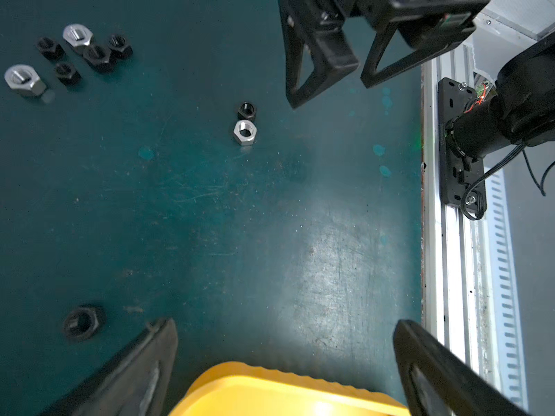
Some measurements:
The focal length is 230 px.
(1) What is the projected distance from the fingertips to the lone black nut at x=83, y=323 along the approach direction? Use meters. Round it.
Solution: About 0.07 m
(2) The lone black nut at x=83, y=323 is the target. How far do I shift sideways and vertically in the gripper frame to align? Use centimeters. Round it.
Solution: Left 17 cm and down 8 cm
